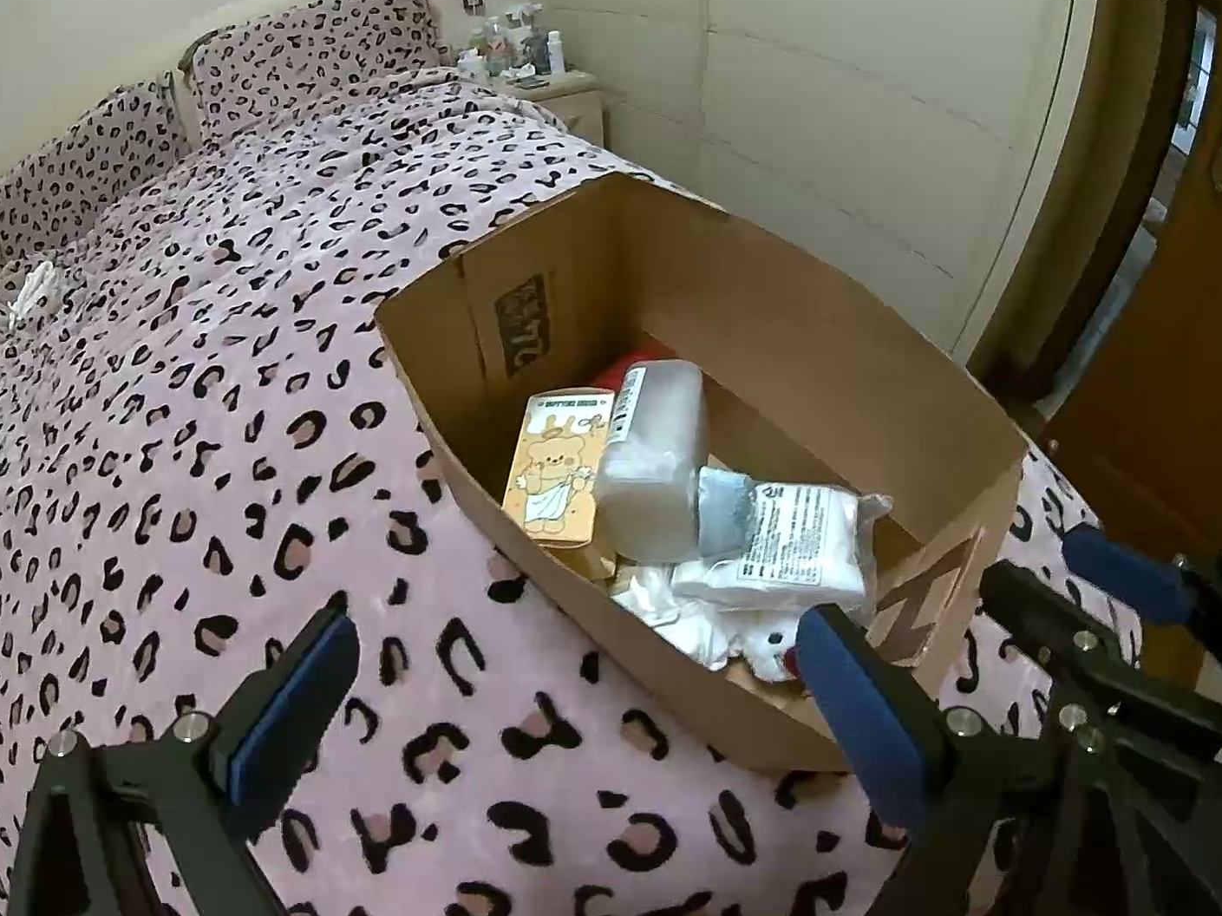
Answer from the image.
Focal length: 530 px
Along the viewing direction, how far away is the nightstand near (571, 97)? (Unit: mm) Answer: 1352 mm
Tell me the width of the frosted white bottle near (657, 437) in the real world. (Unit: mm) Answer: 43 mm
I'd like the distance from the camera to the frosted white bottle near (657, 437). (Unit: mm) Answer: 228 mm
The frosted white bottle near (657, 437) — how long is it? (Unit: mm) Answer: 97 mm
